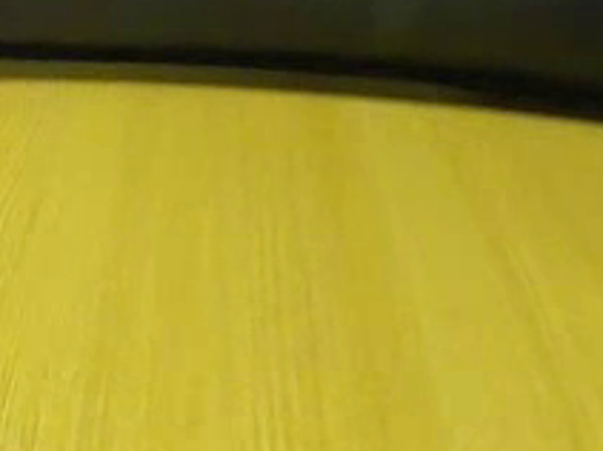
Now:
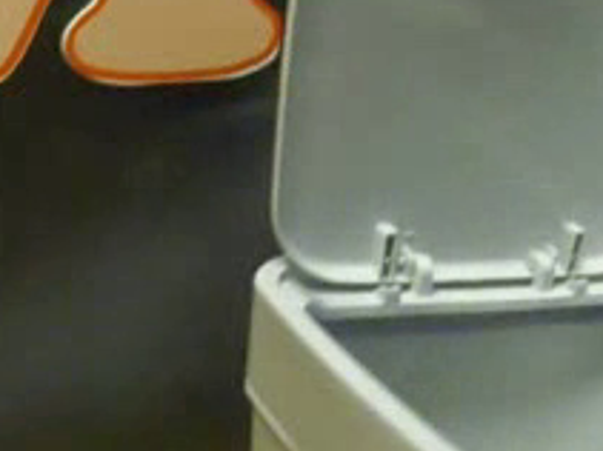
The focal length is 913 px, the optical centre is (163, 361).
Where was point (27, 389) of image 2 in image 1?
out of view
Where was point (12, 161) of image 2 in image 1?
out of view
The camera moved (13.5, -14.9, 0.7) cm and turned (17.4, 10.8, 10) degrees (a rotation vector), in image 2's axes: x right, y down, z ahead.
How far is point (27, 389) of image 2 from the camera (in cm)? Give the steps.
In image 1: out of view, so can't triangulate
Estimated depth ≈ 53.8 cm
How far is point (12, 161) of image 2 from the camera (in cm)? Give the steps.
In image 1: out of view, so can't triangulate
Estimated depth ≈ 48.1 cm
